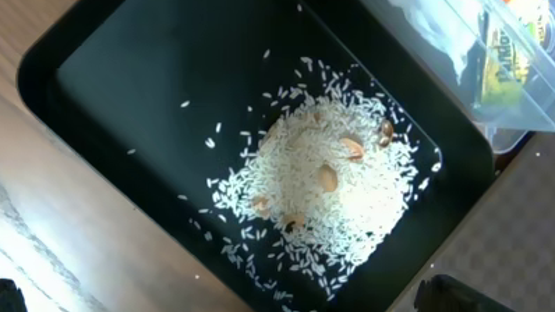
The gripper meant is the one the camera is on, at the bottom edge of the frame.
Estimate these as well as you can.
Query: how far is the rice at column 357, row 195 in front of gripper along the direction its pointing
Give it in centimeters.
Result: 20.7
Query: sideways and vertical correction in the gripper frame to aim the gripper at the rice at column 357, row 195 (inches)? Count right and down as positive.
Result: (4.0, 4.2)
